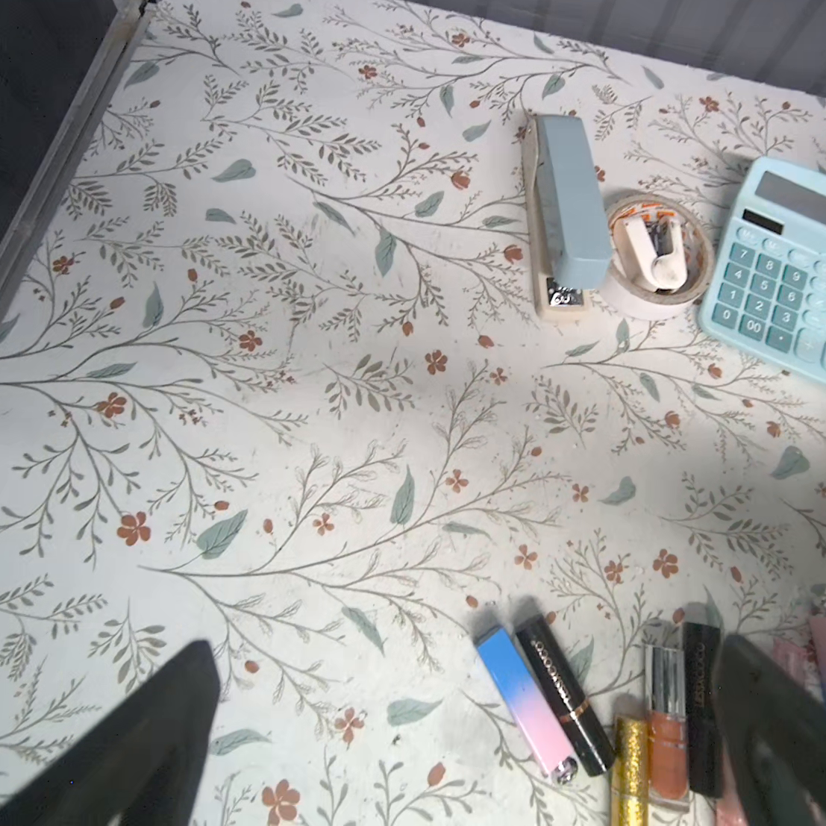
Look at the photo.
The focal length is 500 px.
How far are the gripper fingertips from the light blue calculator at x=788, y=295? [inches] 15.4 in.
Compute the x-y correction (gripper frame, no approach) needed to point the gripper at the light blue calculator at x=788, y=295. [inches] 9.7 in to the right; 1.2 in down.
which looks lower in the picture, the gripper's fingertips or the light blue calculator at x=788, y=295 The gripper's fingertips.
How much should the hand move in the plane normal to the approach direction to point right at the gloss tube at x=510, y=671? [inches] 1.0 in to the right; 6.8 in down.
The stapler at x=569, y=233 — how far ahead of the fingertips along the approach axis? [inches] 10.5 in.
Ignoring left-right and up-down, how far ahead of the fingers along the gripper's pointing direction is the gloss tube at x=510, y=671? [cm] 11.7 cm.
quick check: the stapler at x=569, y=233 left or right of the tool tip Right.
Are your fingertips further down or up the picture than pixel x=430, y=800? Up.
